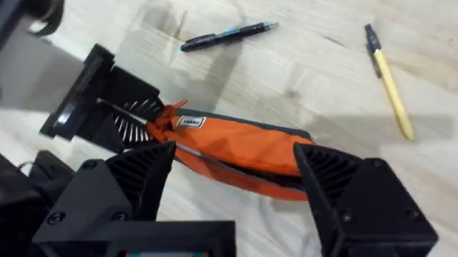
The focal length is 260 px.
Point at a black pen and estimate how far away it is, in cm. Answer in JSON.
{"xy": [225, 36], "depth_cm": 37.2}
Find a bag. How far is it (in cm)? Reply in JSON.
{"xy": [243, 145], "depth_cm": 29.0}
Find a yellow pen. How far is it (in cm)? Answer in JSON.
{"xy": [390, 82], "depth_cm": 31.2}
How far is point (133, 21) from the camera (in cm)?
42.8
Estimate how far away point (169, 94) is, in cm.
40.9
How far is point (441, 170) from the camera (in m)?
0.304
